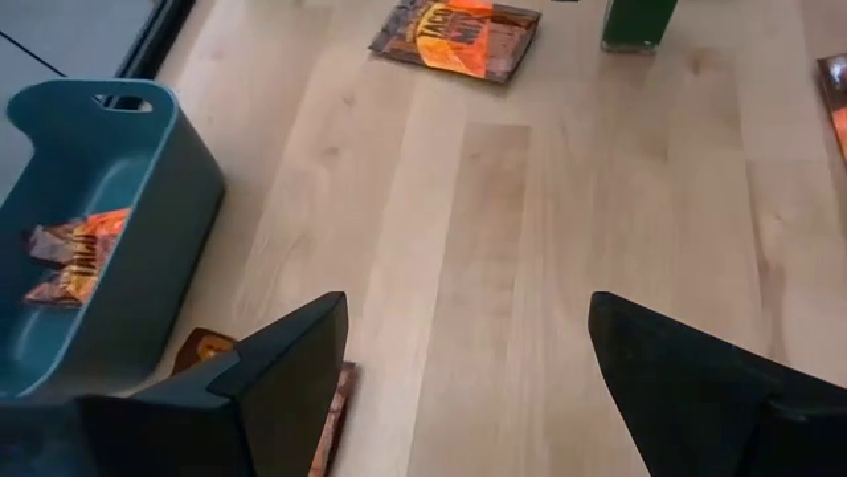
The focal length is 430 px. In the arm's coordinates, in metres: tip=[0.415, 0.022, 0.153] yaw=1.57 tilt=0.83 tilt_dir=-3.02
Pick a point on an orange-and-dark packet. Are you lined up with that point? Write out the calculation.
Orange-and-dark packet: pixel (72, 245)
Spot straight below the gripper: (481, 397)
Error right in the image ≈ -0.291 m
Error up in the image ≈ 0.105 m
Image right, in the arm's axes = (cos(yaw), sin(yaw)) = (cos(1.57), sin(1.57)) = (0.001, 1.000)
Image up, in the arm's axes = (-sin(yaw), cos(yaw)) = (-1.000, 0.001)
Move = error right · image right + error up · image up = -0.291 · (0.001, 1.000) + 0.105 · (-1.000, 0.001) = (-0.105, -0.291) m
Goal = tip + move = (0.415, 0.022) + (-0.105, -0.291) = (0.310, -0.269) m
Length of the move = √((-0.105)² + (-0.291)²) = 0.309 m
Lined up (within 0.02 m)? 0.309 ≥ 0.02, so no
